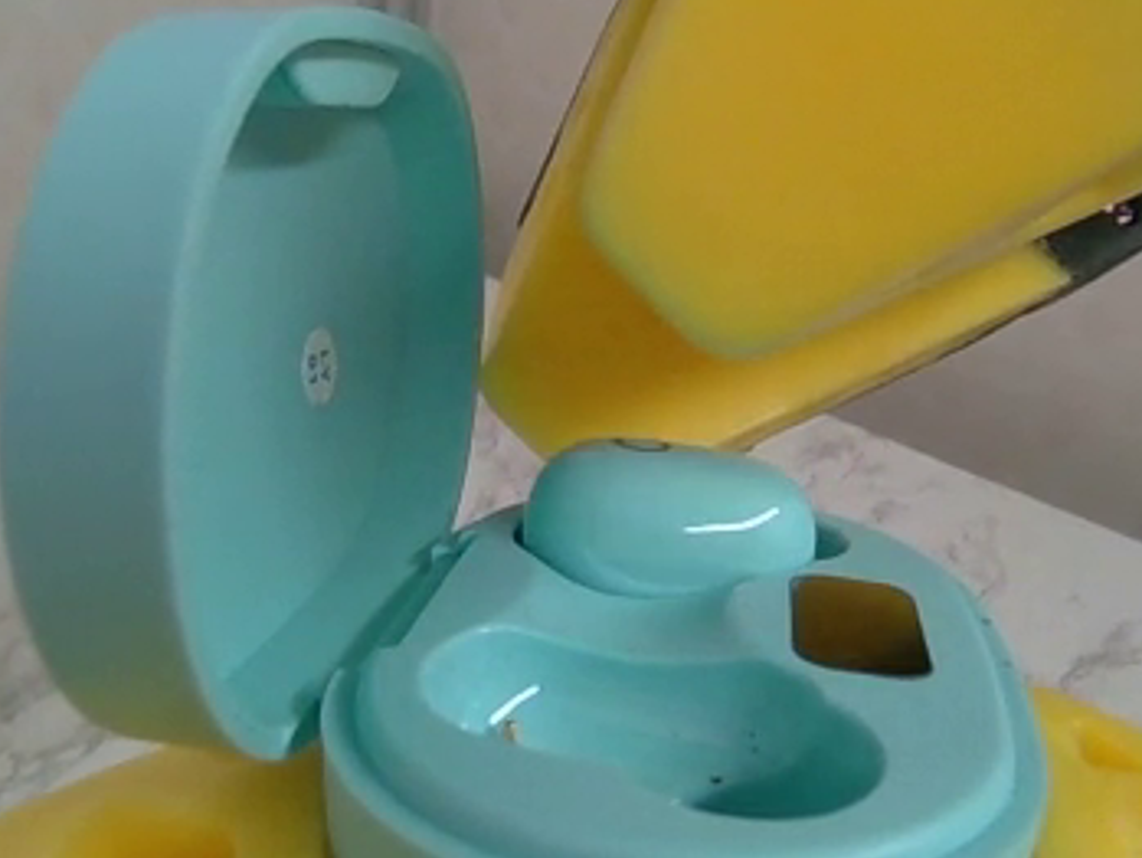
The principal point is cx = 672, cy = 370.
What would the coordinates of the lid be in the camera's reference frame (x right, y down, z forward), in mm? (-25, -6, 74)
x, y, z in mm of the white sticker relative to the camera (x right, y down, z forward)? (-24, -1, 87)
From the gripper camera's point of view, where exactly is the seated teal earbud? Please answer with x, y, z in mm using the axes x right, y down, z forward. (-3, 10, 85)
